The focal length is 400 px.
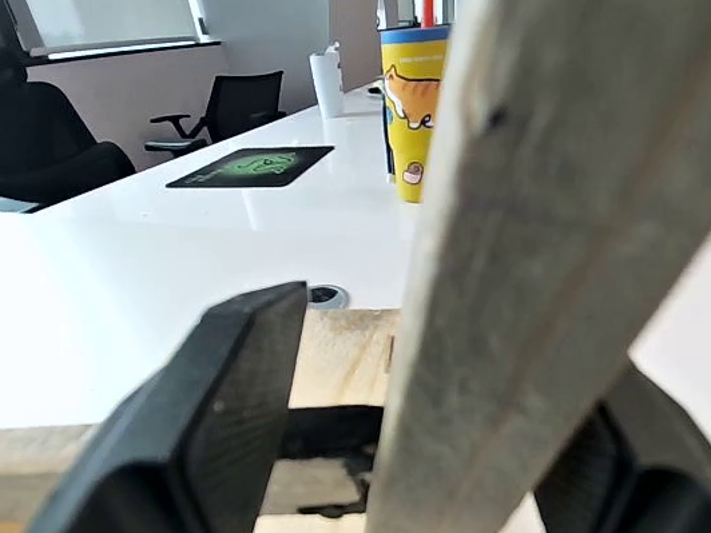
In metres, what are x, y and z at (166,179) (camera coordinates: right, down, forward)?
(-0.353, -0.162, 0.800)

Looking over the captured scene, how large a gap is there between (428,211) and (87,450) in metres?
0.054

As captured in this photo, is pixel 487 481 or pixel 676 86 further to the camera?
pixel 487 481

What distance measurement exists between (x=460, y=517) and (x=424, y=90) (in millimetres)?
492

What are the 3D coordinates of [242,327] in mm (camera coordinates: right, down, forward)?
(-19, 10, 69)

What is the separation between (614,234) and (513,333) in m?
0.016

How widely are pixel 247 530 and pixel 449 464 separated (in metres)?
0.038

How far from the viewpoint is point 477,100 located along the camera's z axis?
41 millimetres

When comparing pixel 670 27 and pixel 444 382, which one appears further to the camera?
pixel 444 382

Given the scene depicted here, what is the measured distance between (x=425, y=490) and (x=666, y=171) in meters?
0.056

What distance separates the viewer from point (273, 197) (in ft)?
2.097

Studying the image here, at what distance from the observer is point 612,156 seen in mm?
40

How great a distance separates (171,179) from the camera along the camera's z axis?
2.610ft

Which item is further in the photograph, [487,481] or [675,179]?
[487,481]

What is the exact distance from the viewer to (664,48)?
0.114 feet

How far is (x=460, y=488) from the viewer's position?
0.063 m

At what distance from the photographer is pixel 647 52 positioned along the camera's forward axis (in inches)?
1.39

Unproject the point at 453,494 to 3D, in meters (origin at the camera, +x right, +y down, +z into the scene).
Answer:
(0.016, 0.037, 0.064)

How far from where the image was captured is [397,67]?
47.9cm

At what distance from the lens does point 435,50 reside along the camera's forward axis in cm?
46.7
